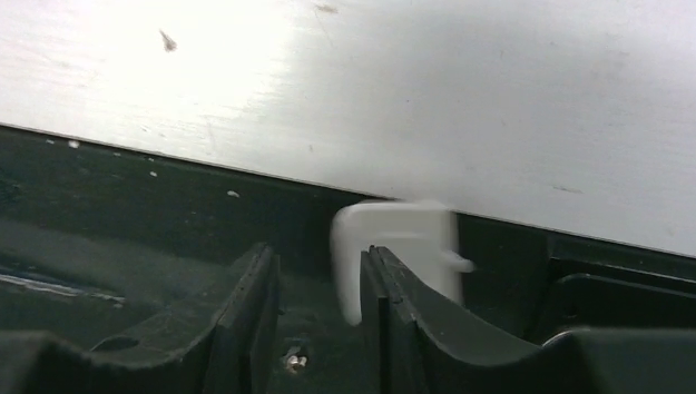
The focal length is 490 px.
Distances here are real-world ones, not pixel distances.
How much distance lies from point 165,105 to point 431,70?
0.09 m

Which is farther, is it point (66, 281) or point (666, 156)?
point (66, 281)

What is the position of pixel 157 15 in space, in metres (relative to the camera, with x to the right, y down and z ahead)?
(-0.058, -0.055, 0.143)

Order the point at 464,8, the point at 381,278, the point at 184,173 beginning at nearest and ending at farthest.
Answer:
the point at 381,278 < the point at 464,8 < the point at 184,173

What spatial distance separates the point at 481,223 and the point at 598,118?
49 mm

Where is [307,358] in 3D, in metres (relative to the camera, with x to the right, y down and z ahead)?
(-0.016, 0.065, 0.195)

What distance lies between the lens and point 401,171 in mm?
162

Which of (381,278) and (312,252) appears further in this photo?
(312,252)

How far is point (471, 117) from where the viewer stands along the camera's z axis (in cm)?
15.4

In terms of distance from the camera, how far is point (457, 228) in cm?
17.0

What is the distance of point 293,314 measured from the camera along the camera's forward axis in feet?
0.61

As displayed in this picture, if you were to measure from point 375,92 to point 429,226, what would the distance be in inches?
1.97

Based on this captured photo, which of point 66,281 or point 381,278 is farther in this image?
point 66,281

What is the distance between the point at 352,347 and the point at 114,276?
9.7cm

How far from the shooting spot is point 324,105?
6.04 inches

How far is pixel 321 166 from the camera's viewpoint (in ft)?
0.53

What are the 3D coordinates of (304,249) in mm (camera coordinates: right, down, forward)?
(-16, 19, 176)

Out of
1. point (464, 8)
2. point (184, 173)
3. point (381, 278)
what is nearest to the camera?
point (381, 278)

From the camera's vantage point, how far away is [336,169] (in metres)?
0.16

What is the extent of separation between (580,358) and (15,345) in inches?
1.58

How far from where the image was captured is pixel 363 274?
16.4 centimetres

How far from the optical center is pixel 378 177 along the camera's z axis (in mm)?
163
